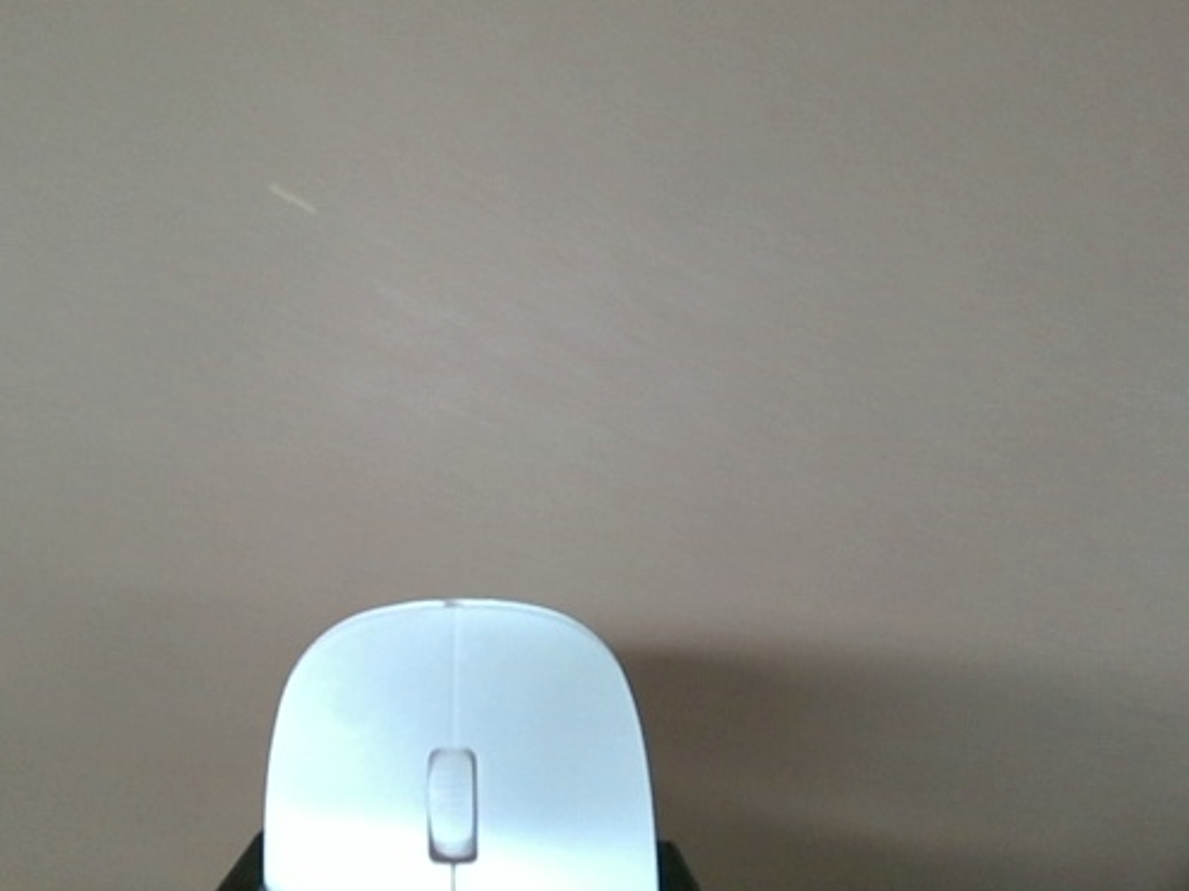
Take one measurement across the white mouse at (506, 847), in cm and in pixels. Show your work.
True size ≈ 5.8 cm
Edges: (264, 847), (653, 847)
Size in the image = 653 - 264 = 389 px
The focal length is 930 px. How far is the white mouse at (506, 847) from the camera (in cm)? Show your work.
Depth = focal length * true size / size in the image = 930 * 5.8 / 389 = 13.9 cm
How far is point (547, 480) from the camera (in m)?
0.251
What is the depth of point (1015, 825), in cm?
24.3
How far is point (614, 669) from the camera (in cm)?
14.3
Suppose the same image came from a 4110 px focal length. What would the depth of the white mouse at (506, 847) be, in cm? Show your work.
Depth = focal length * true size / size in the image = 4110 * 5.8 / 389 = 61.3 cm
